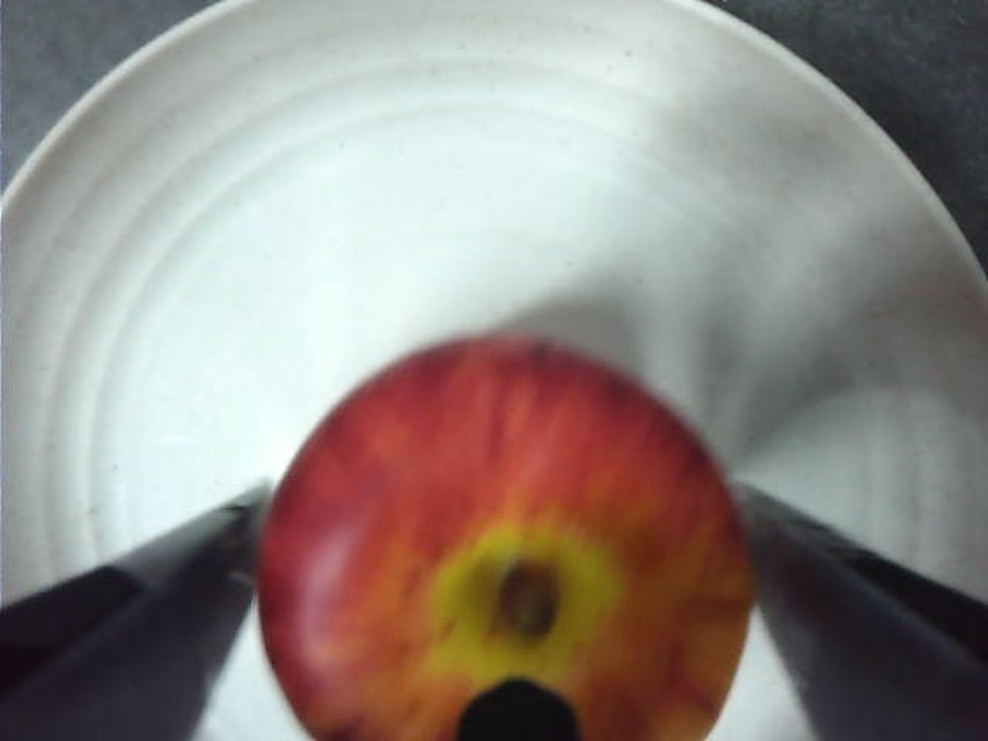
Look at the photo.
[request] fingers -> the plate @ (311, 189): lateral, vertical, depth?
(A) 3.8 cm right, 5.6 cm down, 2.4 cm forward
(B) 3.8 cm left, 5.6 cm up, 2.4 cm forward
(C) 3.8 cm left, 5.6 cm down, 2.4 cm forward
(D) 3.8 cm right, 5.6 cm up, 2.4 cm forward
[reply] (B)
[request] Camera distance of the apple?
(A) 8.3 cm
(B) 4.7 cm
(C) 2.7 cm
[reply] (A)
